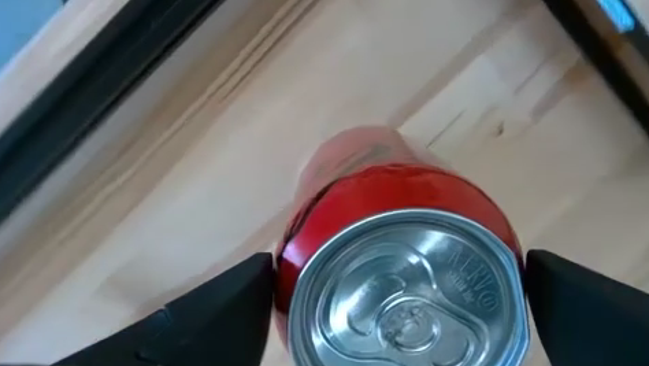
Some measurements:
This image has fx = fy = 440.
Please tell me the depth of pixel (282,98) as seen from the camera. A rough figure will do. About 8 inches.
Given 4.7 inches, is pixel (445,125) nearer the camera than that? Nope.
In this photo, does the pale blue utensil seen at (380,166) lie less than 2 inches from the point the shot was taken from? Not found.
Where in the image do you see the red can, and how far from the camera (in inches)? (400,303), 4 inches
